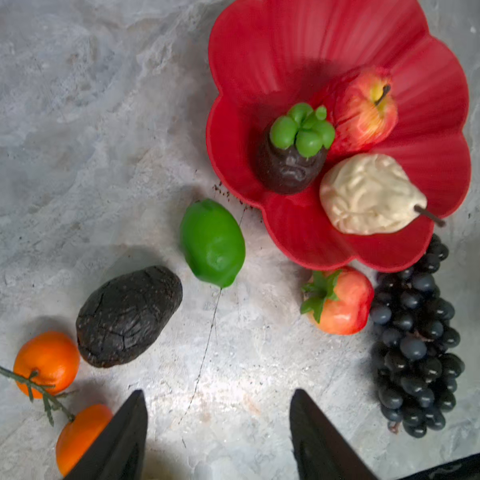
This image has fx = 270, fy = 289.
Operator: If the camera pans left, will the dark bumpy avocado at [126, 312] drift toward the middle of the frame?
Robot: yes
Operator: In image terms, which way, right or left, should the gripper shift to go from the cream lumpy fruit at [369, 194] over to the dark bumpy avocado at [126, 312]?
Robot: left
Operator: Which way should the cream lumpy fruit at [369, 194] slide to get closer to the centre of the photo, left or right?
Robot: left
